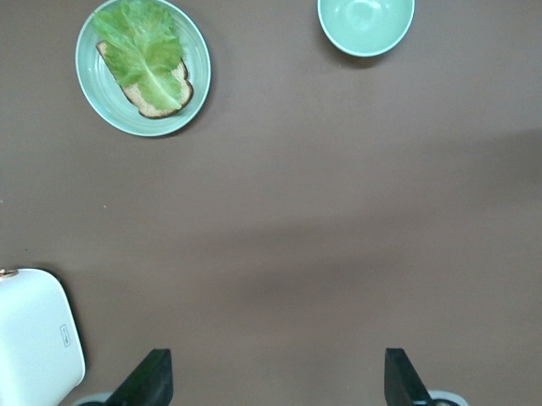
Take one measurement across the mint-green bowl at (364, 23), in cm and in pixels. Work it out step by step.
True span ≈ 12.4 cm
Edges: (321, 24), (410, 24)
Span in pixels = 410 − 321 = 89 px
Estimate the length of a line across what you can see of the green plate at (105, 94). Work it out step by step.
True span ≈ 19.8 cm
Edges: (76, 65), (209, 65)
Span in pixels = 209 − 76 = 133 px
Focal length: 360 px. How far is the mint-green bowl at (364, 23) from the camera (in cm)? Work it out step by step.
Depth = focal length × true span / span in pixels = 360 × 12.4 / 89 = 50.2 cm
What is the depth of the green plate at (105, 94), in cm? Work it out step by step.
Depth = focal length × true span / span in pixels = 360 × 19.8 / 133 = 53.6 cm
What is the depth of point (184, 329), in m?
0.648
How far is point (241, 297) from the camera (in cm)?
63.6
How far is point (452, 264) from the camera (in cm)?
62.9
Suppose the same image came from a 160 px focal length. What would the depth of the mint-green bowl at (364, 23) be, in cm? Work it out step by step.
Depth = focal length × true span / span in pixels = 160 × 12.4 / 89 = 22.3 cm
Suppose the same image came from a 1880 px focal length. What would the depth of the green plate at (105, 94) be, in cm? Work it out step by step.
Depth = focal length × true span / span in pixels = 1880 × 19.8 / 133 = 279.9 cm
